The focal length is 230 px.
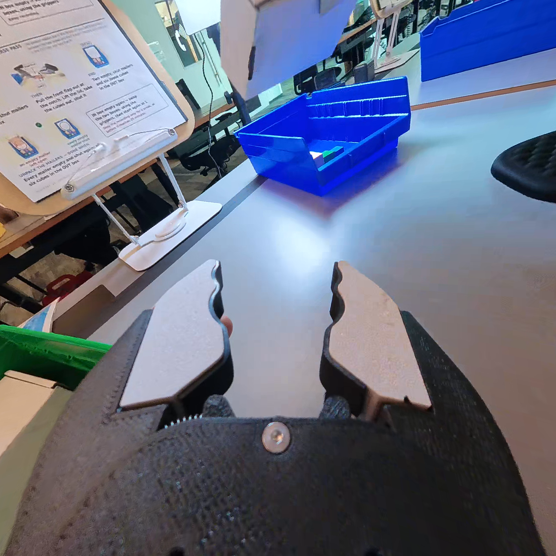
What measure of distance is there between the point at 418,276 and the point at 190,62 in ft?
18.747

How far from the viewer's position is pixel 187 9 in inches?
21.48

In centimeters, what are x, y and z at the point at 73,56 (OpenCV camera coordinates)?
(-31.5, -34.1, 36.0)

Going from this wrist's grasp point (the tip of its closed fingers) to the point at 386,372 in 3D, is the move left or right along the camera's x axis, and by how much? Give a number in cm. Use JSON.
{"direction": "right", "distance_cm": 3.2}

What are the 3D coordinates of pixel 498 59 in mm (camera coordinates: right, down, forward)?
(516, -512, 546)

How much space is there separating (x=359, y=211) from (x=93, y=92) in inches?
18.14

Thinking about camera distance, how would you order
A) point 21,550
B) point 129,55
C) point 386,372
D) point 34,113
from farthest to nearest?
point 129,55 > point 34,113 > point 386,372 > point 21,550

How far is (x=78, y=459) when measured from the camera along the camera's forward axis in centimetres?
4.9

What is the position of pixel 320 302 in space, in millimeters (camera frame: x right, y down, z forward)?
(46, 27, 255)

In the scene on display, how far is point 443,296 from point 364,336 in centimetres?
18.0

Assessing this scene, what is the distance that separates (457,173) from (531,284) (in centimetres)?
20.4

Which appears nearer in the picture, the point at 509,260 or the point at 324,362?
the point at 324,362

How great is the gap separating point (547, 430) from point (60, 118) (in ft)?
2.057

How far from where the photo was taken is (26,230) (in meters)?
1.195

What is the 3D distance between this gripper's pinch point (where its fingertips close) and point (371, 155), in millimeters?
375

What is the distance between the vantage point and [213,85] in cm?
443.8

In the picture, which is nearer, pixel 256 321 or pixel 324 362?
pixel 324 362

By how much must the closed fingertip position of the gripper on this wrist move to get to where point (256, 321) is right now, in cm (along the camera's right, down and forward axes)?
(-2.5, 5.9, 12.3)

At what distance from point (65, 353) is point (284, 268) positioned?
244 millimetres

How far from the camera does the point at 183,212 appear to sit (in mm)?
564

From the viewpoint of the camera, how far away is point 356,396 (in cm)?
6.6

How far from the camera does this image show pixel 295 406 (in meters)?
0.191

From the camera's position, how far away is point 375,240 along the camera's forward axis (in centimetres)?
29.1

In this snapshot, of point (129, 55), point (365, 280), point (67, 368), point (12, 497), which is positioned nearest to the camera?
point (365, 280)

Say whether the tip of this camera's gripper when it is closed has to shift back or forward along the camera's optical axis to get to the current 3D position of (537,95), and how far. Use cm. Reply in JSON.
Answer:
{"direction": "forward", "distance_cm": 25.4}

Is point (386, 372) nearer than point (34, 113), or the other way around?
point (386, 372)

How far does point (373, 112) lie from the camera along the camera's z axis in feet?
1.470
